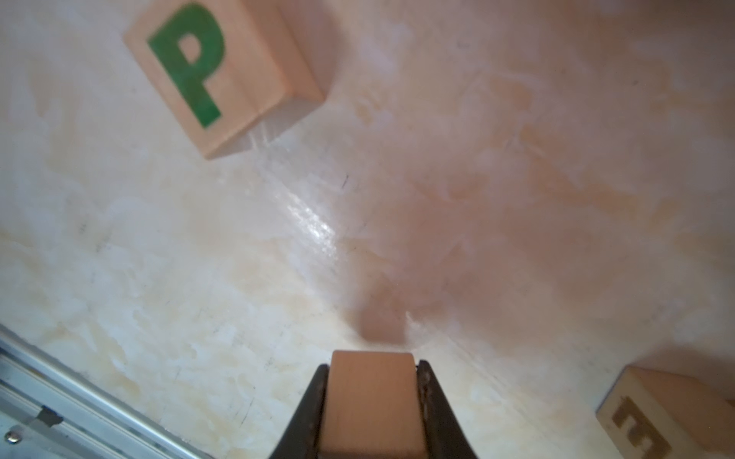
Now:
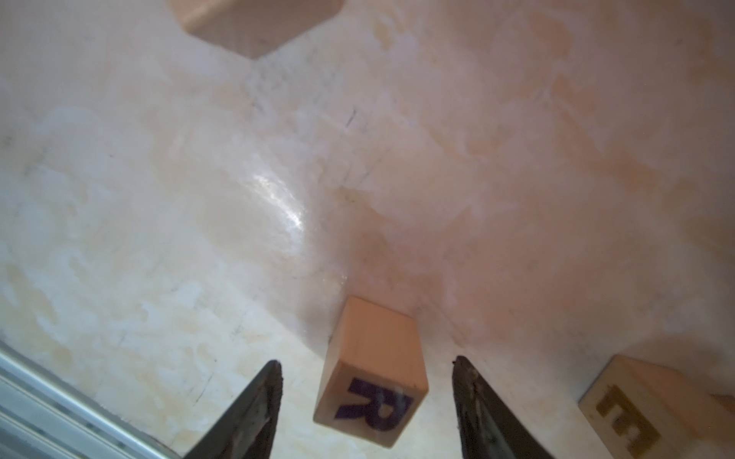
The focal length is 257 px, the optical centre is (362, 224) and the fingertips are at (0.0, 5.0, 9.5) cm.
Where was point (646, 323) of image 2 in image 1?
[653, 334]
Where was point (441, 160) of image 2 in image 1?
[428, 206]
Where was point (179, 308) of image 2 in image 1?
[220, 346]
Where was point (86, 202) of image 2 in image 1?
[143, 268]
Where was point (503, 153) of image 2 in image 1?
[483, 195]
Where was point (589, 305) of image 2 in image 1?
[591, 321]
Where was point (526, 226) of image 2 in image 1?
[516, 255]
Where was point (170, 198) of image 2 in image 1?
[205, 259]
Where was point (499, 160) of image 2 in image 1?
[480, 201]
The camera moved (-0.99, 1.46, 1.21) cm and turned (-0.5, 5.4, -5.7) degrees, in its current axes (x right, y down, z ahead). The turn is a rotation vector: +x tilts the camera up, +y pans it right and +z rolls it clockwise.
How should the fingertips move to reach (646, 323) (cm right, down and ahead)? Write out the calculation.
In image 1: (653, 334)
Lens distortion: small
With the camera's turn undone = (653, 334) rotated by (0.5, -5.4, 5.7) degrees = (591, 346)
Parallax in x = 591 − 646 = -55 px
Pixels from centre = 591 − 362 = 229 px
Depth = (focal length × move right − pixels from centre × move ahead) ÷ parallax = (257 × (-0.99) − 229 × 1.21) ÷ (-55) = (-254.43 − 277.09) ÷ (-55) = -531.52 ÷ (-55) = 9.7 cm
Right of the camera ≈ 10.8 cm
Down from the camera ≈ 3.5 cm
Offset = (right, down, depth) − fingertips = (10.8, 3.5, 9.7) − (0.0, 5.0, 9.5) = (10.8, -1.5, 0.2) cm
Would closing now pinch that exact spot? no
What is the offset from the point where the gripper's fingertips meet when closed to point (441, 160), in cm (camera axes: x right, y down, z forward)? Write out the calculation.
In image 1: (428, 206)
Lens distortion: small
With the camera's turn undone = (428, 206) rotated by (0.5, -5.4, 5.7) degrees = (404, 209)
Parallax in y = 209 − 160 = 49 px
Pixels from centre = 209 − 224 = -15 px
Depth = (focal length × move down − pixels from centre × move ahead) ÷ parallax = (257 × 1.46 − (-15) × 1.21) ÷ 49 = (375.22 − (-18.15)) ÷ 49 = 393.37 ÷ 49 = 8.0 cm
Right of the camera = (x − centre x) × depth ÷ focal length = (441 − 362) × 8.0 ÷ 257 = 2.5 cm
Down from the camera = (y − centre y) × depth ÷ focal length = (160 − 224) × 8.0 ÷ 257 = -2.0 cm
Offset = (right, down, depth) − fingertips = (2.5, -2.0, 8.0) − (0.0, 5.0, 9.5) = (2.5, -7.0, -1.5) cm
Would closing now pinch that exact spot? no
